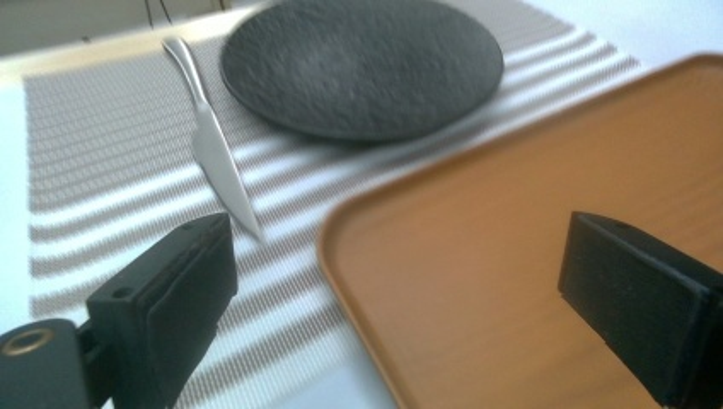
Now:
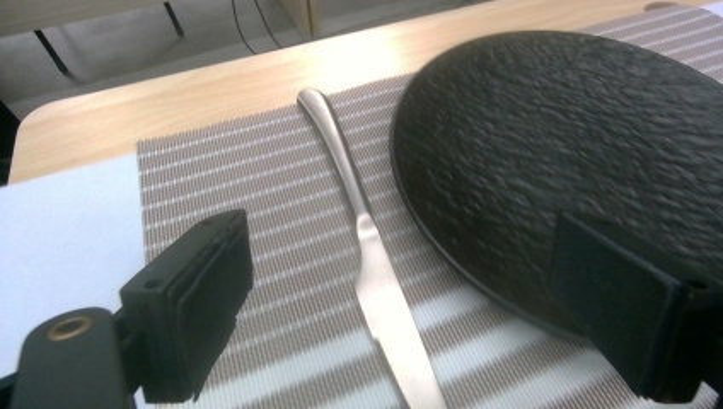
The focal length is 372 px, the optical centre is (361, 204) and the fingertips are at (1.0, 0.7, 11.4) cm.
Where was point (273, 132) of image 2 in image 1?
[141, 64]
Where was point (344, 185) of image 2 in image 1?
[192, 89]
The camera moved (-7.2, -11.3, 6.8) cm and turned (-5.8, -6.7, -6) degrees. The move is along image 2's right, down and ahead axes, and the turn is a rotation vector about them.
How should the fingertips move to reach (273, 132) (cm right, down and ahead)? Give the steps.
Same point in image 1: (141, 64)
Lens distortion: small
Without the rotation = (141, 64) rotated by (5.8, 6.7, 6) degrees = (205, 9)
Shift in y = 9 − 132 = -123 px
Pixels from centre = 9 − 204 = -195 px
Depth = (focal length × move down − pixels from centre × move ahead) ÷ shift = (372 × (-11.3) − (-195) × 6.8) ÷ (-123) = (-4203.6 − (-1326)) ÷ (-123) = -2877.6 ÷ (-123) = 23.4 cm
Right of the camera = (x − centre x) × depth ÷ focal length = (273 − 361) × 23.4 ÷ 372 = -5.5 cm
Down from the camera = (y − centre y) × depth ÷ focal length = (132 − 204) × 23.4 ÷ 372 = -4.5 cm
From the fingertips = (right, down, depth) − fingertips = (-5.5, -4.5, 23.4) − (1.0, 0.7, 11.4) = (-6.5, -5.2, 12.0) cm
Between the fingers? no
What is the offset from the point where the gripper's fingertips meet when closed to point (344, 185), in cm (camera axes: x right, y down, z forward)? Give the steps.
Same point in image 1: (192, 89)
Lens distortion: small
Without the rotation = (192, 89) rotated by (5.8, 6.7, 6) degrees = (251, 37)
Shift in y = 37 − 185 = -148 px
Pixels from centre = 37 − 204 = -167 px
Depth = (focal length × move down − pixels from centre × move ahead) ÷ shift = (372 × (-11.3) − (-167) × 6.8) ÷ (-148) = (-4203.6 − (-1135.6)) ÷ (-148) = -3068 ÷ (-148) = 20.7 cm
Right of the camera = (x − centre x) × depth ÷ focal length = (344 − 361) × 20.7 ÷ 372 = -0.9 cm
Down from the camera = (y − centre y) × depth ÷ focal length = (185 − 204) × 20.7 ÷ 372 = -1.1 cm
From the fingertips = (right, down, depth) − fingertips = (-0.9, -1.1, 20.7) − (1.0, 0.7, 11.4) = (-1.9, -1.8, 9.3) cm
Between the fingers? no
